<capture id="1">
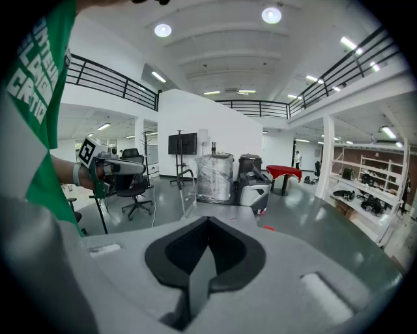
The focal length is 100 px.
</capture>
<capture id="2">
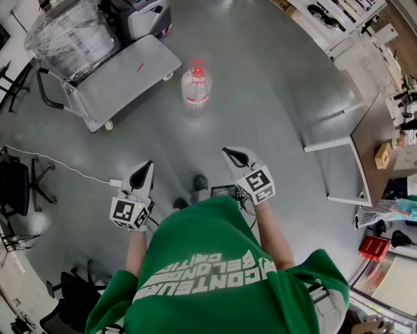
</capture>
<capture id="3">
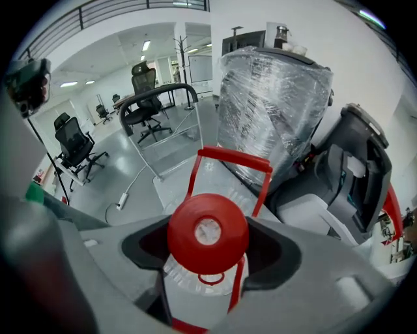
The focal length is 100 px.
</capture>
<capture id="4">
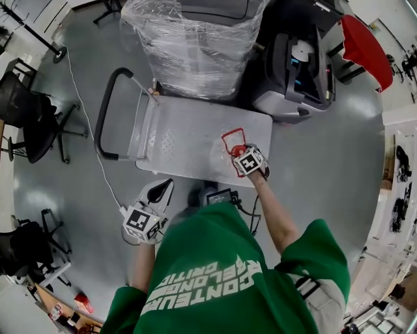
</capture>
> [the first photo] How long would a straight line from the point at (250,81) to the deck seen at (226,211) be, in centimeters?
744 centimeters.
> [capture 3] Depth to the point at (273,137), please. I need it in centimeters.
45 centimeters.
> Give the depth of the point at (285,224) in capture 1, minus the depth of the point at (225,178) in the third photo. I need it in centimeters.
50 centimeters.
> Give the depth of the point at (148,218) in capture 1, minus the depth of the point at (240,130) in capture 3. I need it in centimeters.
86 centimeters.
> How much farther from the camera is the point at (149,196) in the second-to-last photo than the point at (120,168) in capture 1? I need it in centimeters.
69 centimeters.
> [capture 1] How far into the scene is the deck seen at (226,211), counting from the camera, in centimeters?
153 centimeters.
